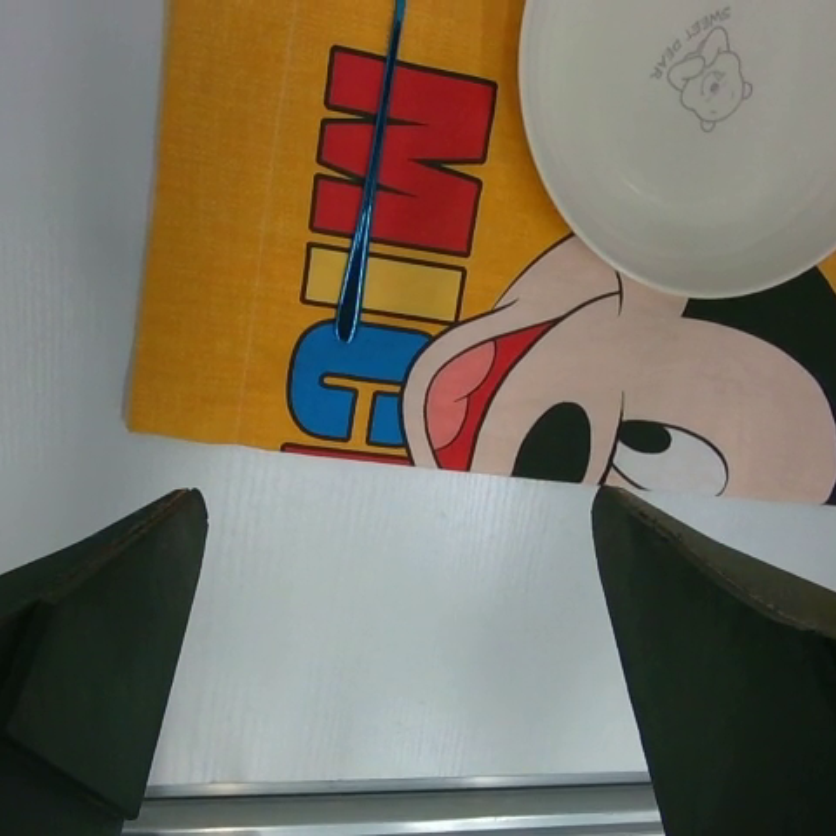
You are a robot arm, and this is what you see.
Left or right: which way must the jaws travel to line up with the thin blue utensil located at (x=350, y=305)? Left
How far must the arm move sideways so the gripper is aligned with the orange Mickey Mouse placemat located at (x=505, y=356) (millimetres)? Right by 53mm
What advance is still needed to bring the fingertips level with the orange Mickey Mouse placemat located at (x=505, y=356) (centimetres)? About 15.6cm
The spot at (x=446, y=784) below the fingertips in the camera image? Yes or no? Yes
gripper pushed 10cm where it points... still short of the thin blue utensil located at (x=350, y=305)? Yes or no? Yes
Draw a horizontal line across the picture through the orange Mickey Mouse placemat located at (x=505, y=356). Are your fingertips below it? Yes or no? Yes
